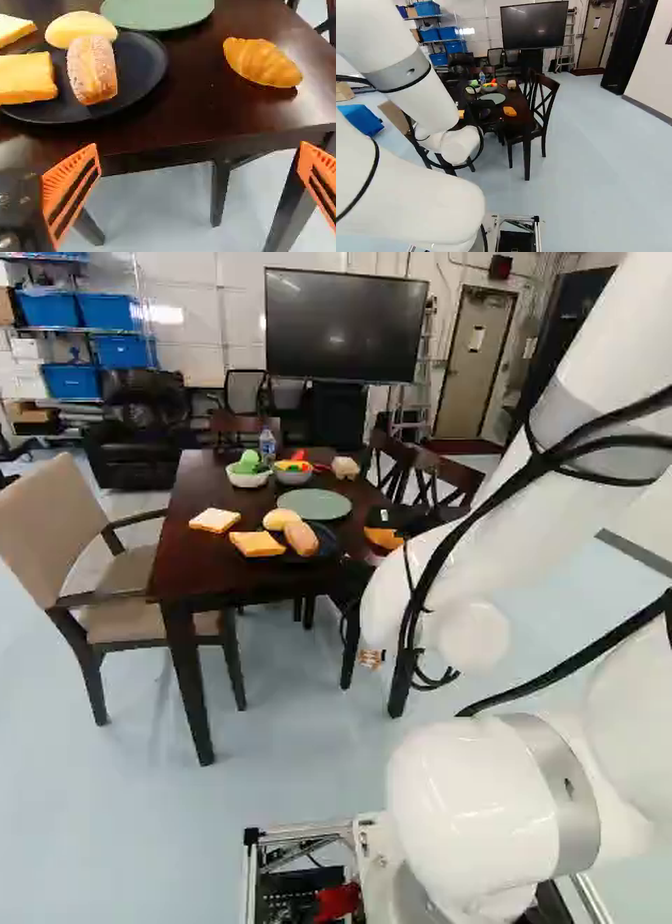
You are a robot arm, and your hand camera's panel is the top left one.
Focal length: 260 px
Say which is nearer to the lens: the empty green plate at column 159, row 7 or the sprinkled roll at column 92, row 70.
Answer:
The sprinkled roll.
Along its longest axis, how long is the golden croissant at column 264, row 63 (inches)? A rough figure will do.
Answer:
Approx. 4in.
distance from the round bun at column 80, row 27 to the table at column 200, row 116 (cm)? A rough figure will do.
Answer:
Approx. 24cm.
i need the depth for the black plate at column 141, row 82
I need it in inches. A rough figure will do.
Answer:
Approx. 14in.
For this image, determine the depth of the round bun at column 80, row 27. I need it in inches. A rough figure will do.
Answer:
Approx. 16in.
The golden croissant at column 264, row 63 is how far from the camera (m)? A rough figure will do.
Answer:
Approx. 0.36m.
